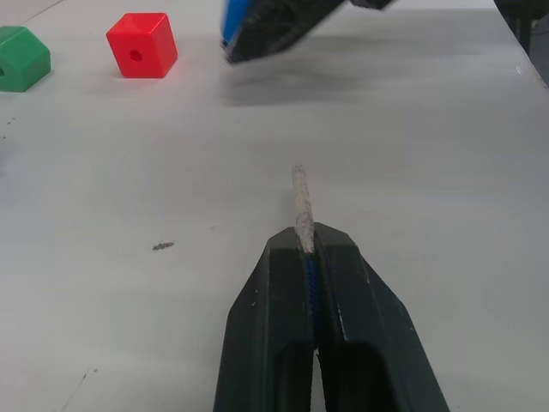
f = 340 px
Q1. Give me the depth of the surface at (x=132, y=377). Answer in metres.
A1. 0.098 m from the camera.

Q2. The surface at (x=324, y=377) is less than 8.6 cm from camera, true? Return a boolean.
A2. true

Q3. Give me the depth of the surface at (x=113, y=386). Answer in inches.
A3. Roughly 3.8 in from the viewpoint.

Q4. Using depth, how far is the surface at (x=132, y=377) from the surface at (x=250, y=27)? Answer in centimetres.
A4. About 14.7 cm apart.

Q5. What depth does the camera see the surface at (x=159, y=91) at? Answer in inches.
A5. Roughly 8.2 in.

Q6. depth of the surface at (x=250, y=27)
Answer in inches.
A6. The camera is 6.1 in from the surface at (x=250, y=27).

